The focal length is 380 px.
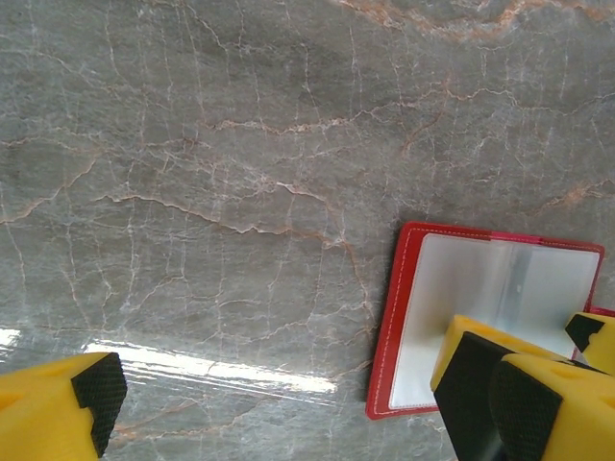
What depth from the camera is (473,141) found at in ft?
0.631

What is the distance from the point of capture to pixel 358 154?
6.76 inches

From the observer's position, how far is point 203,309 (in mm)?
161

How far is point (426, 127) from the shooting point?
18.1cm

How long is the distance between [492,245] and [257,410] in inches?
5.80

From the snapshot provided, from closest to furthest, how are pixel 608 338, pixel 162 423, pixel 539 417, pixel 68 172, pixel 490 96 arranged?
pixel 539 417
pixel 68 172
pixel 162 423
pixel 490 96
pixel 608 338

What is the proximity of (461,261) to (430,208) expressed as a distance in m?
0.032

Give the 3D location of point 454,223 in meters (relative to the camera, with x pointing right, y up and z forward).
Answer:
(0.079, 0.004, 0.198)

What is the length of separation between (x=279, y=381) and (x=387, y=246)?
8.4 cm

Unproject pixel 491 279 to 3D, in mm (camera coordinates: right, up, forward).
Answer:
(102, -26, 203)

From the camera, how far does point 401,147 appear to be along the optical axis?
179 mm

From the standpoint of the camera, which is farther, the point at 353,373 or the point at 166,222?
the point at 353,373

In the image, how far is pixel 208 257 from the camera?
157mm

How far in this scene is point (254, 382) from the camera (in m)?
0.176

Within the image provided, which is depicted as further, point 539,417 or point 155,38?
point 155,38

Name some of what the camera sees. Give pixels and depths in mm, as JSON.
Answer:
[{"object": "cover", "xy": [386, 317], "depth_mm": 187}]

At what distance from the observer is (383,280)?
19.0 centimetres

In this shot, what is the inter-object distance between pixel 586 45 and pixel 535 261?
122 millimetres
